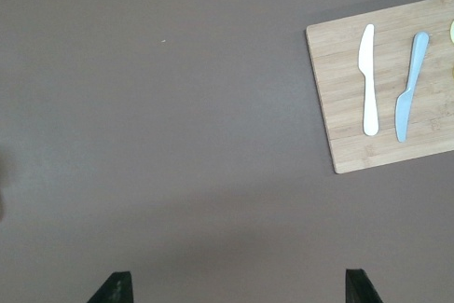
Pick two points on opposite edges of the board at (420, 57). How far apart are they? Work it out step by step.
Real span ≈ 23.9 cm
Opposite edges: (409, 4), (441, 152)
Span in the image = √((441 − 409)² + (152 − 4)²) = 151 px
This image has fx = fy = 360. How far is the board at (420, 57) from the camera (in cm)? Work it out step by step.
Distance from the camera = focal length × real span / span in the image = 360 × 23.9 / 151 = 57.0 cm
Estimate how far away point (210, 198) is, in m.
0.59
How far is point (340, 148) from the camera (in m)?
0.57
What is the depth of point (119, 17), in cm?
58.8
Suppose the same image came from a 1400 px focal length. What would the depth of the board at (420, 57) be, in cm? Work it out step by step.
Distance from the camera = focal length × real span / span in the image = 1400 × 23.9 / 151 = 221.6 cm
